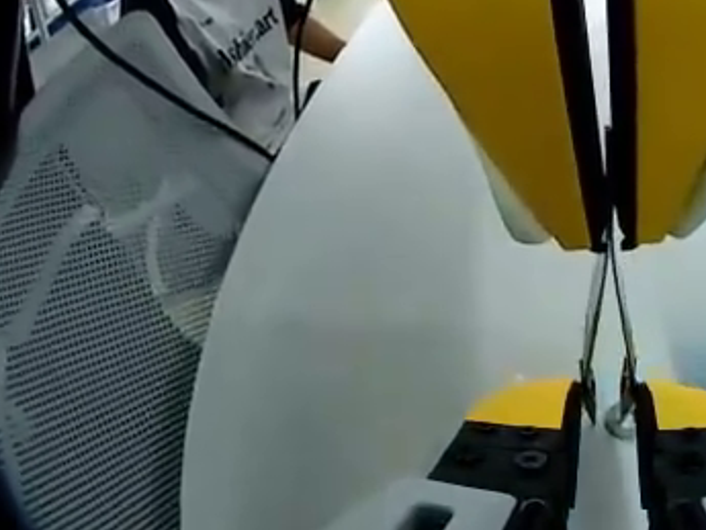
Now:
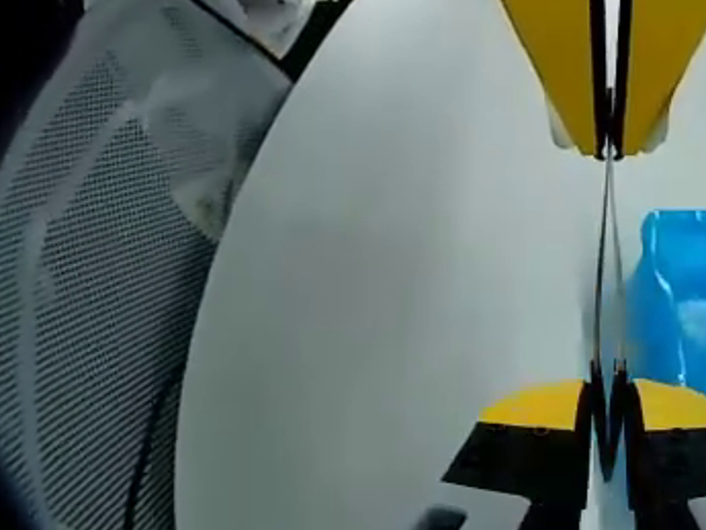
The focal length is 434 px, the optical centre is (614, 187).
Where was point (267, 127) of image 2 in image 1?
[244, 216]
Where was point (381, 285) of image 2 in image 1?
[399, 406]
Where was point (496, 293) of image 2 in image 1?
hidden
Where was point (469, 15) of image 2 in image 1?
hidden
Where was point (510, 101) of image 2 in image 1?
hidden
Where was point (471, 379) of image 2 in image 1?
hidden
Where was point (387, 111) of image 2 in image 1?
[383, 176]
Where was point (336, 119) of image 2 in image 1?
[324, 196]
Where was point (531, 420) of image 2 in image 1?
on the gripper
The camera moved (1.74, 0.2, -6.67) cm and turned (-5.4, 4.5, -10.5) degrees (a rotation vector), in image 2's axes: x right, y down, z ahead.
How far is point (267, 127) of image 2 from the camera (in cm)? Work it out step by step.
In image 1: (244, 216)
Lens distortion: too large to triangulate
Depth ≈ 25.7 cm
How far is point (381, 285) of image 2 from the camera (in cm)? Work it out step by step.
In image 1: (399, 406)
Lens distortion: too large to triangulate
Depth ≈ 20.3 cm
